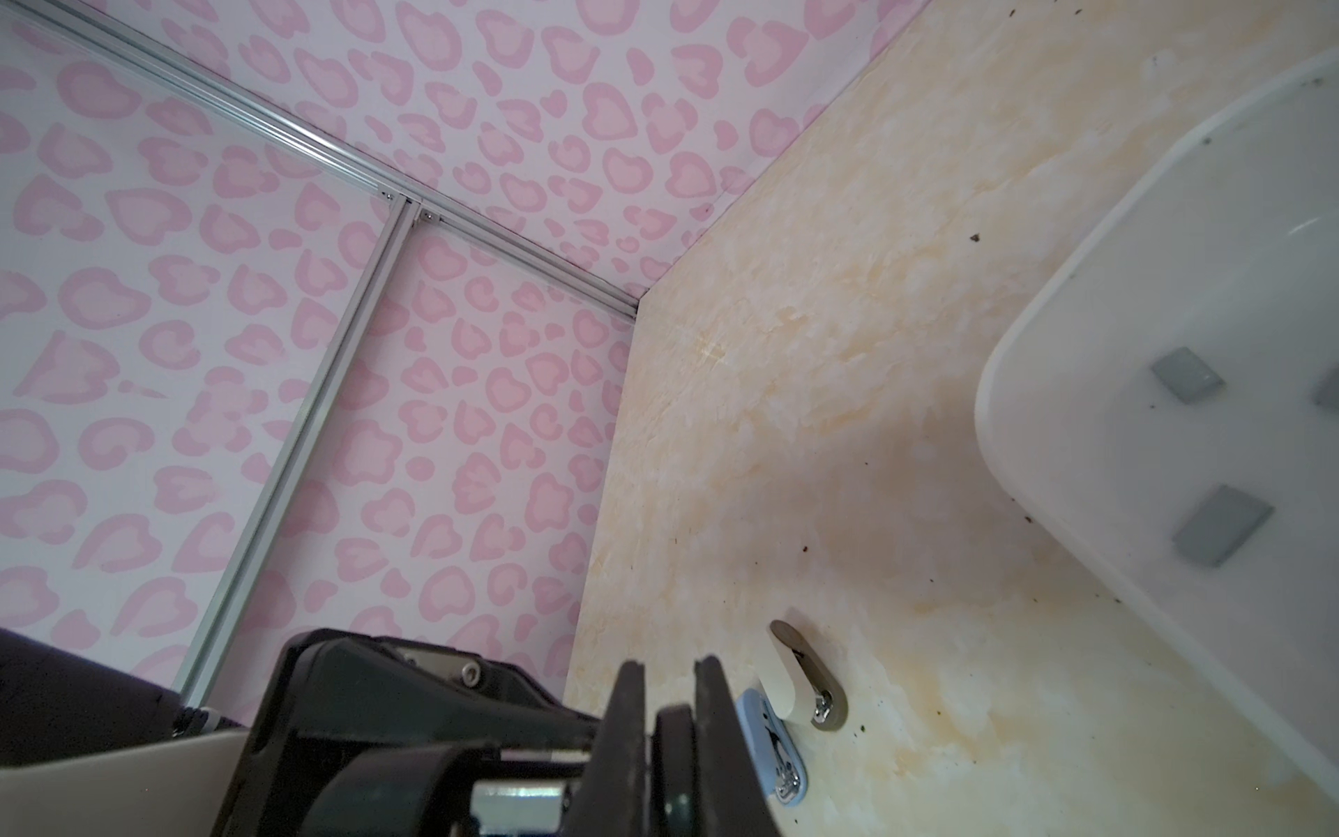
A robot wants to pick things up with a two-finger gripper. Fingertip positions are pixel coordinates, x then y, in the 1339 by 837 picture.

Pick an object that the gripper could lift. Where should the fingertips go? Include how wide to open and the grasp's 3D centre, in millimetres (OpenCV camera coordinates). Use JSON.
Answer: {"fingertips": [[774, 610], [834, 744]], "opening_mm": 85, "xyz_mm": [87, 152, 303]}

